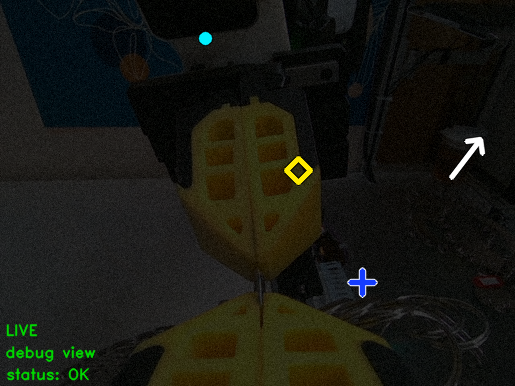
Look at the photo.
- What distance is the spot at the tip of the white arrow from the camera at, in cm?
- 73.2 centimetres
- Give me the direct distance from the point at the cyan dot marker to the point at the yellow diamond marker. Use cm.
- 7.7 centimetres
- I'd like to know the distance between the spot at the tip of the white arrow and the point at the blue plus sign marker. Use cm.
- 48.5 centimetres
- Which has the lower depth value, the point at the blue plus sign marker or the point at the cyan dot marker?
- the point at the cyan dot marker
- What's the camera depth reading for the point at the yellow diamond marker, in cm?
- 10.7 centimetres
